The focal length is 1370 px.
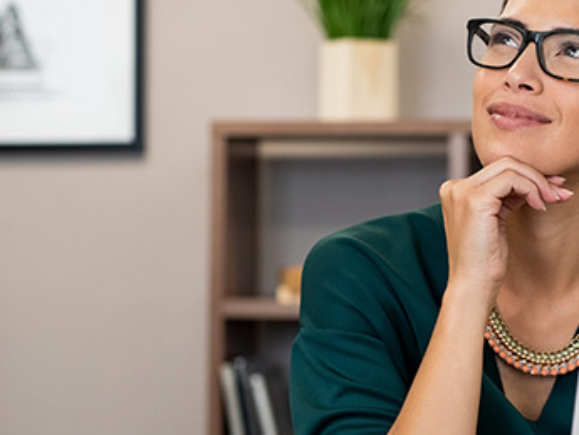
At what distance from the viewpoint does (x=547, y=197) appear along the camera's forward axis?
4.28 feet

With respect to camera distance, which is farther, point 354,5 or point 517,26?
point 354,5

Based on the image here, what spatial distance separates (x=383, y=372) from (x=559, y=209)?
0.30m

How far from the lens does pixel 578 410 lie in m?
0.88

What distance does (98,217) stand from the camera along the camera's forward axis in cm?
331

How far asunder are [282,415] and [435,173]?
655 mm

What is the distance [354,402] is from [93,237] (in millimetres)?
2127

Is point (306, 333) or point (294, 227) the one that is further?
point (294, 227)

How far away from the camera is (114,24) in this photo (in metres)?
3.29

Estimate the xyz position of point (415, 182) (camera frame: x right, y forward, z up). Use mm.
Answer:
(292, 3164, 82)

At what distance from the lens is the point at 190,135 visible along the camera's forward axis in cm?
325

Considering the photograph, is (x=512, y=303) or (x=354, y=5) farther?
(x=354, y=5)

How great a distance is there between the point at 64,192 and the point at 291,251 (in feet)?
1.86

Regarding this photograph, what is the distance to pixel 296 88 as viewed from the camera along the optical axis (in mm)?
3204

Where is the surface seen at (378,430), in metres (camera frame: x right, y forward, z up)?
(0.08, 1.25, -0.19)

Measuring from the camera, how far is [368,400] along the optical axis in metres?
1.26

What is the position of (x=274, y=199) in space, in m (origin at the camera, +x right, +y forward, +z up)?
(-0.03, 3.23, 0.04)

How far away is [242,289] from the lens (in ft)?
10.1

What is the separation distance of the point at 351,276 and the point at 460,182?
0.46 feet

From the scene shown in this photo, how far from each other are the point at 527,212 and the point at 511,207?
14 centimetres

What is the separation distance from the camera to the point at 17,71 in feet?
11.0
